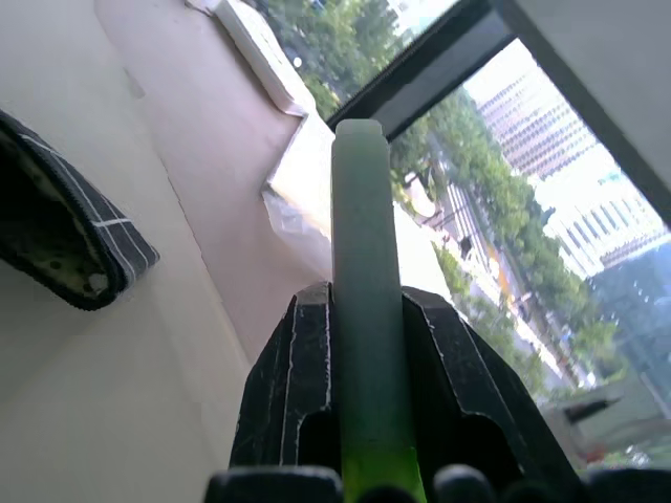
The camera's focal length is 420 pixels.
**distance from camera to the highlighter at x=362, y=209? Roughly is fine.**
10 centimetres

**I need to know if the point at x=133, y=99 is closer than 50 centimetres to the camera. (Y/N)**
Y

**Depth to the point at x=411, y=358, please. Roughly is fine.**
8 centimetres

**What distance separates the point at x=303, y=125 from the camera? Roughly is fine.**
55 centimetres

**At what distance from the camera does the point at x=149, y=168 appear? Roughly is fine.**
30 centimetres

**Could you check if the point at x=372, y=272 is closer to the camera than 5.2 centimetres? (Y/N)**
N

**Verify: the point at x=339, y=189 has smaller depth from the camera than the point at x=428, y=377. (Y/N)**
N

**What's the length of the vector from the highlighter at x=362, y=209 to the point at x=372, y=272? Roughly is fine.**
2 centimetres

